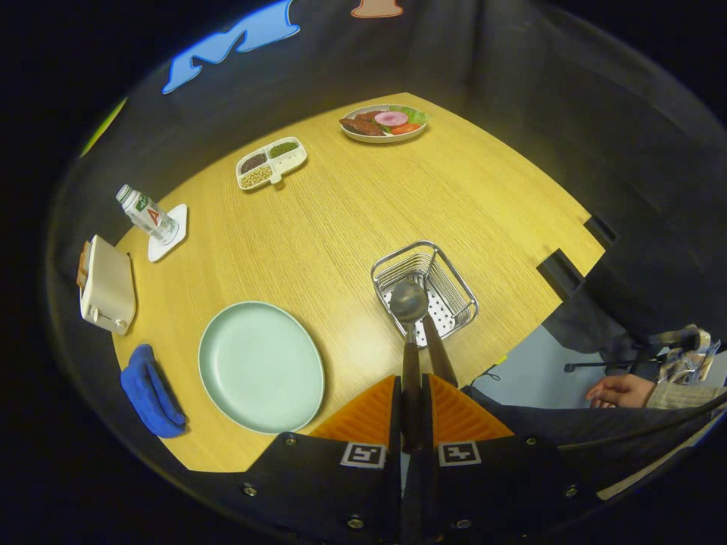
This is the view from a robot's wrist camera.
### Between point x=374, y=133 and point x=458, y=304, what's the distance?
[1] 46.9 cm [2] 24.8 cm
[1]

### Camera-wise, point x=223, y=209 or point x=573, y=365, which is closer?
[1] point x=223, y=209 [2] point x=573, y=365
[1]

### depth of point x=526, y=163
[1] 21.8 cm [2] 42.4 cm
[2]

